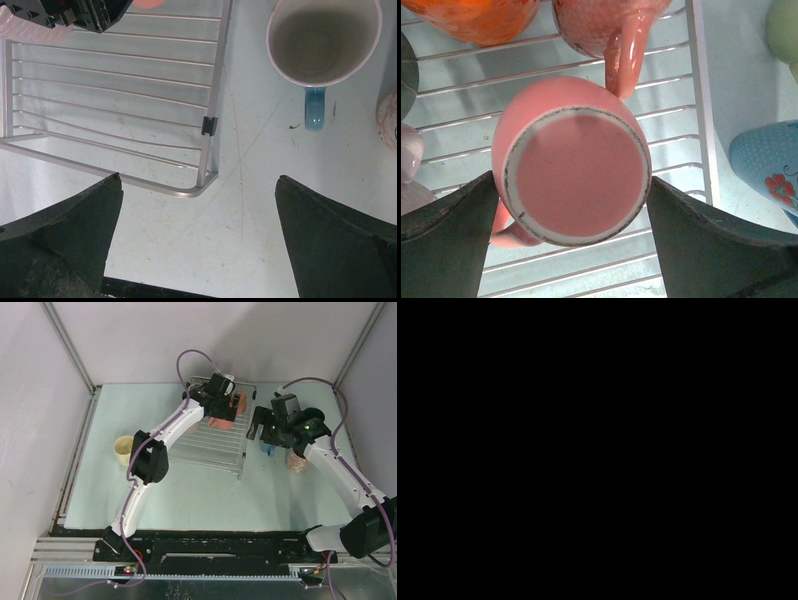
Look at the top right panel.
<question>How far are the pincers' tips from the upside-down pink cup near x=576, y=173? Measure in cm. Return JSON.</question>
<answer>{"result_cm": 3.0}</answer>
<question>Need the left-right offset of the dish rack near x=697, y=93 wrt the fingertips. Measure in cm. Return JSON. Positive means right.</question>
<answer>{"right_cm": 8.9}</answer>
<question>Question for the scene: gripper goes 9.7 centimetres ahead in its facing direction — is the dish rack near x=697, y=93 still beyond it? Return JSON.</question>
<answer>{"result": false}</answer>
